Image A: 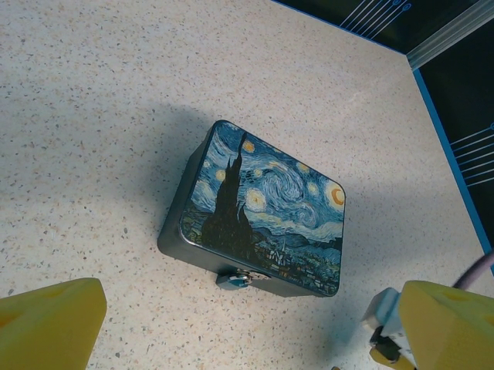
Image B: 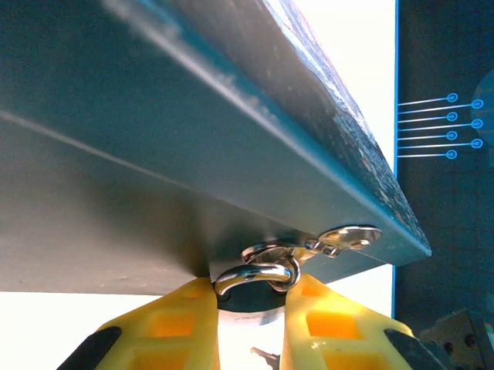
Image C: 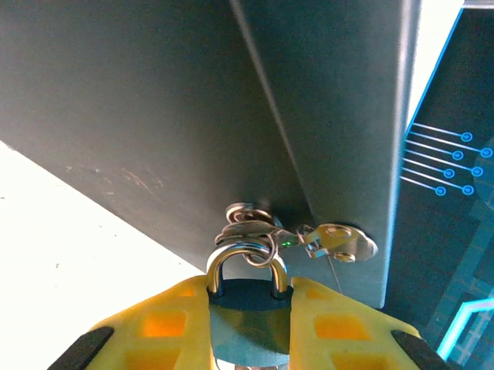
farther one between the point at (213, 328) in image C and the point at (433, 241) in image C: The point at (433, 241) in image C.
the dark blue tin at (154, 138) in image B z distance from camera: 4.1 cm.
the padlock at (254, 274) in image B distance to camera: 7.9 cm.
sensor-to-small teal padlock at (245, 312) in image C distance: 7.0 cm.
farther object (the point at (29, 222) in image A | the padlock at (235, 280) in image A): The padlock at (235, 280) in image A.
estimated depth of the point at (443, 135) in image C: 58.3 cm.
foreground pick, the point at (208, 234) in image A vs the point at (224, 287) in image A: The point at (208, 234) in image A.
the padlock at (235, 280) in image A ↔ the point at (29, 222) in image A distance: 18.8 cm.
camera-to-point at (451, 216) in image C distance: 56.3 cm.
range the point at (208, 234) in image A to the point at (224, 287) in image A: 9.2 cm.
